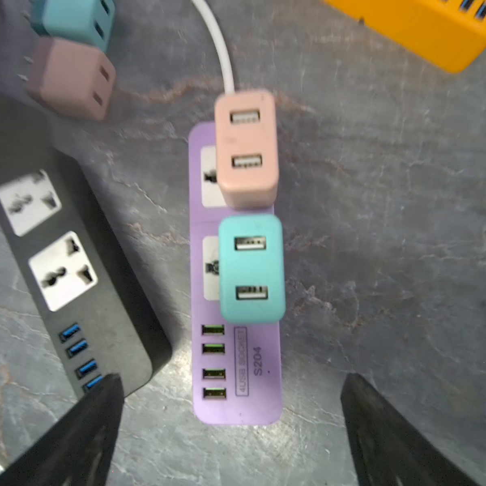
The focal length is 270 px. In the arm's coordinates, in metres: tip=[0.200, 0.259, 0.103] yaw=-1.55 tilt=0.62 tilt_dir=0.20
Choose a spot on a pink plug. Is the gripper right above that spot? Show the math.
Pink plug: pixel (246, 146)
Spot straight below the gripper: (240, 348)
Offset right in the picture ≈ 0.007 m
Offset up in the picture ≈ 0.086 m
Picture right, in the arm's axes = (cos(yaw), sin(yaw)) = (cos(-1.55), sin(-1.55)) = (0.021, -1.000)
Picture up, in the arm's axes = (-sin(yaw), cos(yaw)) = (1.000, 0.021)
Move = offset right · picture right + offset up · picture up = 0.007 · (0.021, -1.000) + 0.086 · (1.000, 0.021) = (0.086, -0.005) m
New position = tip + move = (0.200, 0.259) + (0.086, -0.005) = (0.286, 0.254) m
Length of the move = √(0.086² + (-0.005)²) = 0.086 m
Lined up (within 0.02 m)? 0.086 ≥ 0.02, so no
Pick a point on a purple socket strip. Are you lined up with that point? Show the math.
Purple socket strip: pixel (238, 379)
Spot straight below the gripper: (240, 348)
Offset right in the picture ≈ -0.001 m
Offset up in the picture ≈ -0.015 m
Picture right, in the arm's axes = (cos(yaw), sin(yaw)) = (cos(-1.55), sin(-1.55)) = (0.021, -1.000)
Picture up, in the arm's axes = (-sin(yaw), cos(yaw)) = (1.000, 0.021)
Move = offset right · picture right + offset up · picture up = -0.001 · (0.021, -1.000) + (-0.015) · (1.000, 0.021) = (-0.015, 0.001) m
New position = tip + move = (0.200, 0.259) + (-0.015, 0.001) = (0.185, 0.260) m
Length of the move = √((-0.015)² + 0.001²) = 0.015 m
Lined up (within 0.02 m)? 0.015 < 0.02, so yes
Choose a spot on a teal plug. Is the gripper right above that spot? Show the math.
Teal plug: pixel (252, 270)
Spot straight below the gripper: (240, 348)
Offset right in the picture ≈ 0.009 m
Offset up in the picture ≈ 0.039 m
Picture right, in the arm's axes = (cos(yaw), sin(yaw)) = (cos(-1.55), sin(-1.55)) = (0.021, -1.000)
Picture up, in the arm's axes = (-sin(yaw), cos(yaw)) = (1.000, 0.021)
Move = offset right · picture right + offset up · picture up = 0.009 · (0.021, -1.000) + 0.039 · (1.000, 0.021) = (0.039, -0.008) m
New position = tip + move = (0.200, 0.259) + (0.039, -0.008) = (0.239, 0.251) m
Length of the move = √(0.039² + (-0.008)²) = 0.040 m
Lined up (within 0.02 m)? 0.040 ≥ 0.02, so no
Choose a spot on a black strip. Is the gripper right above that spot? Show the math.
Black strip: pixel (74, 270)
Spot straight below the gripper: (240, 348)
Offset right in the picture ≈ -0.099 m
Offset up in the picture ≈ 0.040 m
Picture right, in the arm's axes = (cos(yaw), sin(yaw)) = (cos(-1.55), sin(-1.55)) = (0.021, -1.000)
Picture up, in the arm's axes = (-sin(yaw), cos(yaw)) = (1.000, 0.021)
Move = offset right · picture right + offset up · picture up = -0.099 · (0.021, -1.000) + 0.040 · (1.000, 0.021) = (0.038, 0.100) m
New position = tip + move = (0.200, 0.259) + (0.038, 0.100) = (0.238, 0.359) m
Length of the move = √(0.038² + 0.100²) = 0.107 m
Lined up (within 0.02 m)? 0.107 ≥ 0.02, so no
